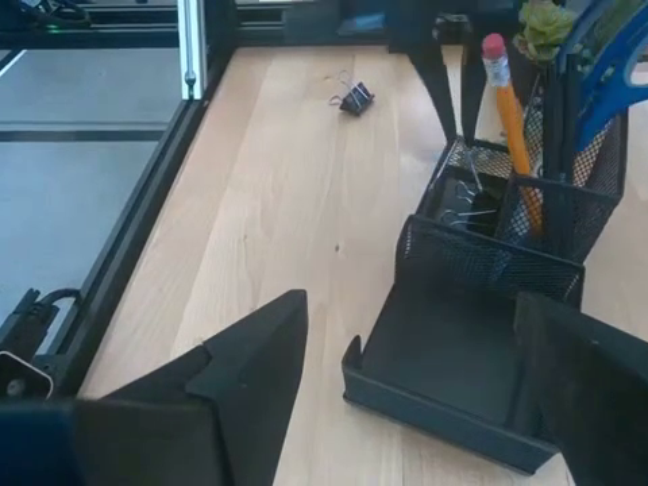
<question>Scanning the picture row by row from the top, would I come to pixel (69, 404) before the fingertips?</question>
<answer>no</answer>
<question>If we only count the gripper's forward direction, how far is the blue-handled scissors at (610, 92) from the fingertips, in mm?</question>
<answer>139mm</answer>
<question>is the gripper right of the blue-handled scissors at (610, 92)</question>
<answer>no</answer>
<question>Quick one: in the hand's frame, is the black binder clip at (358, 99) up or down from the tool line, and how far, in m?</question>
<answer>0.037m up</answer>
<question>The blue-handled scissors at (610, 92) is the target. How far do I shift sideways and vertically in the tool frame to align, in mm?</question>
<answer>110mm right, then 49mm up</answer>
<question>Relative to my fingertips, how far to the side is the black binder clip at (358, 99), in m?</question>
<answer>0.028m left</answer>
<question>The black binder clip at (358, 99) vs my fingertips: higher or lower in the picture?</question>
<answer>higher</answer>
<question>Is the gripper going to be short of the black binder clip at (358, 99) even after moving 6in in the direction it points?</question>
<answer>yes</answer>
